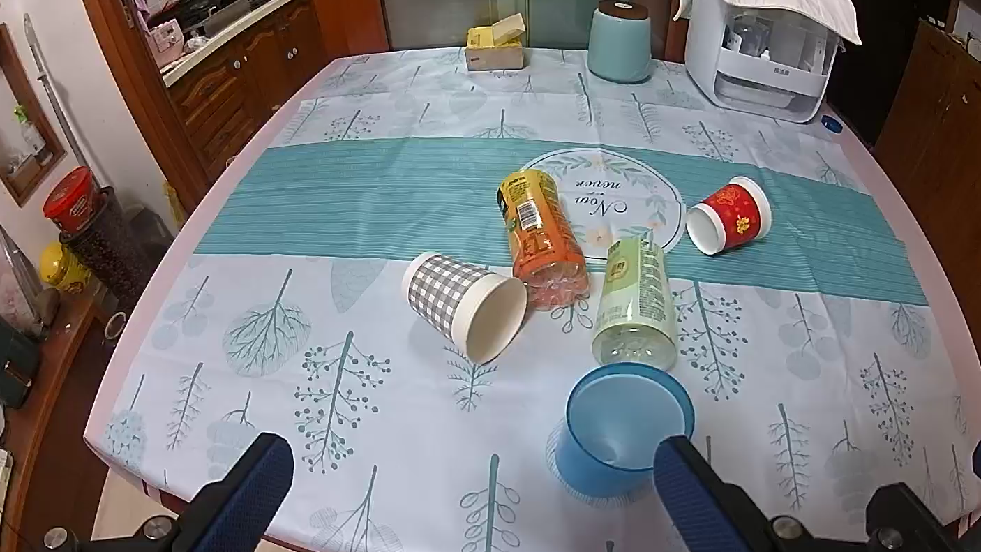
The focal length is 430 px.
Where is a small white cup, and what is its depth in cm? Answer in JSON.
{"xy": [476, 307], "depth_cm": 30.8}
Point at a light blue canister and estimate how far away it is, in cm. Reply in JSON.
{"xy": [619, 55], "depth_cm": 62.2}
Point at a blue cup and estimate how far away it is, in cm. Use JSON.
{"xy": [623, 407], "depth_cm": 22.5}
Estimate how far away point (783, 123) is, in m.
0.596
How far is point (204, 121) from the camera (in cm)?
126.0
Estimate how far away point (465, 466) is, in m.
0.307
